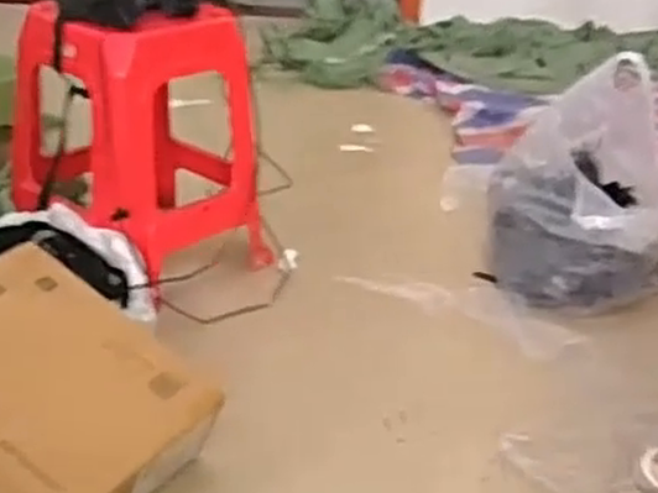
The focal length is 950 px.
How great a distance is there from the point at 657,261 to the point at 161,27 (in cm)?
97.1

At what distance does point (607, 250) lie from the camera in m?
1.749

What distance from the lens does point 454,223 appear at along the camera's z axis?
210.6 centimetres

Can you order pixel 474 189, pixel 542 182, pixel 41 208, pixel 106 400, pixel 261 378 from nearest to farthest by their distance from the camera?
pixel 106 400, pixel 261 378, pixel 41 208, pixel 542 182, pixel 474 189

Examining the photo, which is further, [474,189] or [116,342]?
[474,189]

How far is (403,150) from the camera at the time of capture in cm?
250.5

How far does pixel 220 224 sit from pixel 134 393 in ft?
1.931

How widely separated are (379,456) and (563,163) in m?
0.751

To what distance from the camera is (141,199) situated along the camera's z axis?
159.8cm

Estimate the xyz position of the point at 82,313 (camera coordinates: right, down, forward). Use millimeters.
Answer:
(-341, 92, 1286)

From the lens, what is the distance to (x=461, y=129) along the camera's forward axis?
8.797ft

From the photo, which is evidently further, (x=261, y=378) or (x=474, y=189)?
(x=474, y=189)

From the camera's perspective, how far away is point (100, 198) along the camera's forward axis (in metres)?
1.599

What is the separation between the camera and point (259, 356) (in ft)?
4.920

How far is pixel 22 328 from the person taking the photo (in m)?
1.233

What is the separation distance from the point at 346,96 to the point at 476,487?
5.853ft

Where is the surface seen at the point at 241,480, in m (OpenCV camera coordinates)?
(-0.120, 0.318, 1.270)

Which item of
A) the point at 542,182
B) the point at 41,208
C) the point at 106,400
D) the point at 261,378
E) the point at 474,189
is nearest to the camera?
the point at 106,400

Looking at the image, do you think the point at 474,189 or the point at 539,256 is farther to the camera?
the point at 474,189

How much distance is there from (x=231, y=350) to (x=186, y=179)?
2.306 feet

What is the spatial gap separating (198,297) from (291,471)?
0.512m

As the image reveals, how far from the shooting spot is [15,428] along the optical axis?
1.125 metres

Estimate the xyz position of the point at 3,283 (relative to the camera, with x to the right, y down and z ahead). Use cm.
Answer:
(-44.4, 5.0, 126.5)
